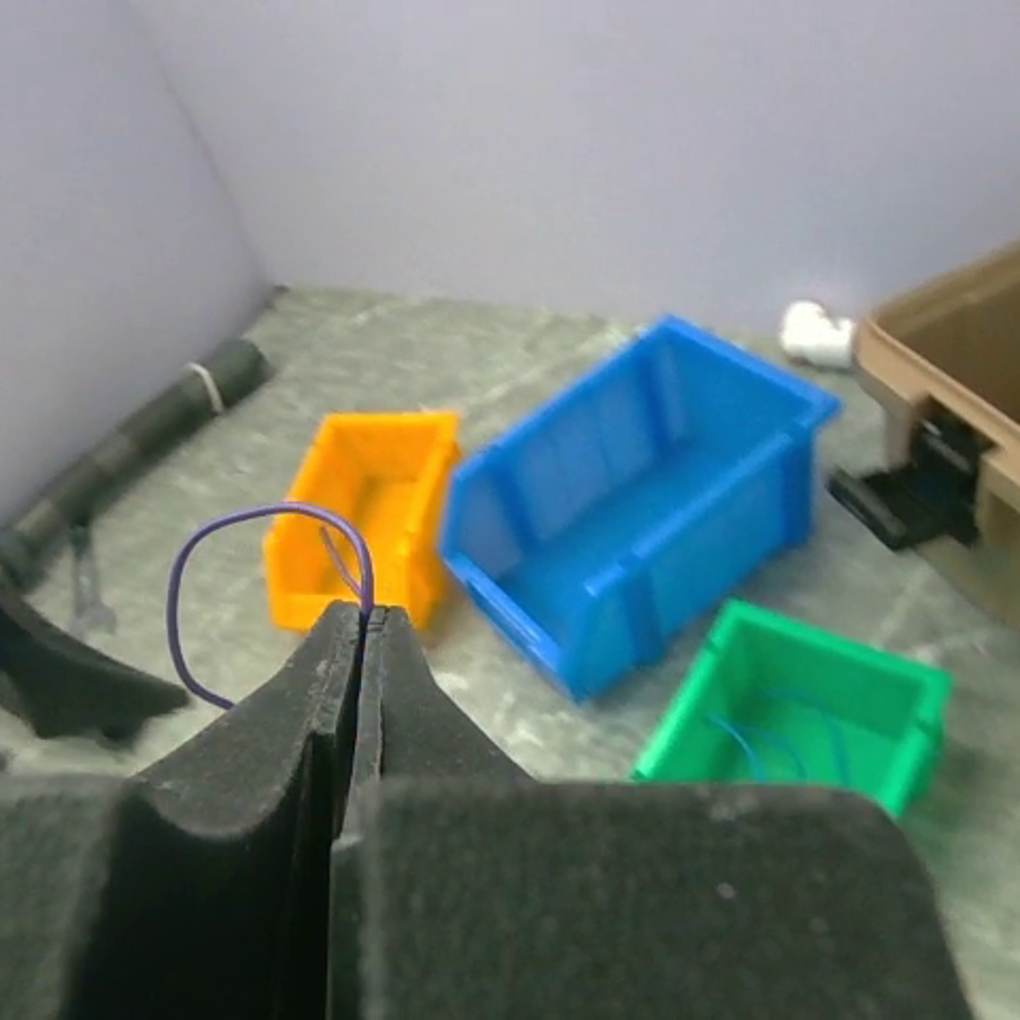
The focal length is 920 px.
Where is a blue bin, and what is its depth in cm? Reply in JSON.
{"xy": [625, 504], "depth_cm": 70.9}
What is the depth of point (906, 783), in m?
0.442
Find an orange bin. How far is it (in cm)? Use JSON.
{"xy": [381, 457], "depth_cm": 78.3}
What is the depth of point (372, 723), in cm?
9.2
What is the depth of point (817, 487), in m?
0.665
